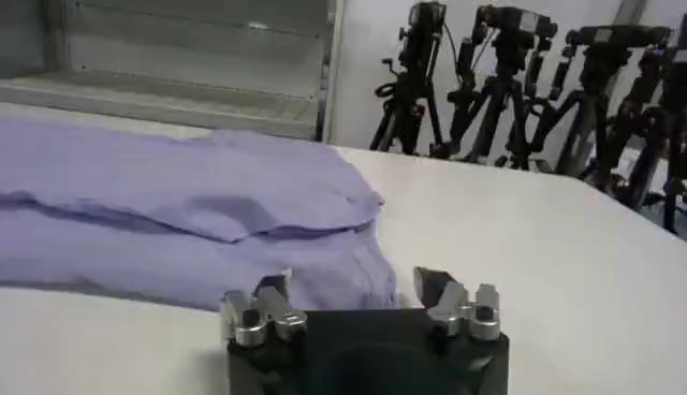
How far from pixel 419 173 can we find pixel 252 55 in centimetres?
95.4

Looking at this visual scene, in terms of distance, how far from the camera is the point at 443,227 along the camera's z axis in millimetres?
341

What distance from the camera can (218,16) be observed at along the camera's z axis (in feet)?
3.790

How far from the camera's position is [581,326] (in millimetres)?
234

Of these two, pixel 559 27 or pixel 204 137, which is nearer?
pixel 204 137

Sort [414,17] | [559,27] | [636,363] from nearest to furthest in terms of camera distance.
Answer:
[636,363]
[414,17]
[559,27]

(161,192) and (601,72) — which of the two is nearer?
(161,192)

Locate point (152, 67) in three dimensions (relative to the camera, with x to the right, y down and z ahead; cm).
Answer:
(-67.5, -47.4, 121.9)

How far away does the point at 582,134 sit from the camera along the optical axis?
103.5cm

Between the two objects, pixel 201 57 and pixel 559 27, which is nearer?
pixel 201 57

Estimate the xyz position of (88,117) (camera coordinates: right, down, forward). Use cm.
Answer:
(-38.6, -12.9, 52.3)

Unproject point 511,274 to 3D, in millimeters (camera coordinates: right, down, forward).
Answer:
(130, 55, 281)

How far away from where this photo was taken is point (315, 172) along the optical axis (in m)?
0.418

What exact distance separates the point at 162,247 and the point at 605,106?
4.040 ft

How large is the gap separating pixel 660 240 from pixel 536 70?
0.888 m

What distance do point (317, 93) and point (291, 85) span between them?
9.4cm

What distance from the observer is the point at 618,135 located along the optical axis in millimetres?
954

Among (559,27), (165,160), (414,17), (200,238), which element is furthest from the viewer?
(559,27)

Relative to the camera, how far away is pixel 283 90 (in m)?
1.241

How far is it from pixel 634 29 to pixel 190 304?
1210 millimetres

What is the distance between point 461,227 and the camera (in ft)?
1.134

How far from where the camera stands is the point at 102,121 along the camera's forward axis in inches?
20.20

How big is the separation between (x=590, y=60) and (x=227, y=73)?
3.728ft
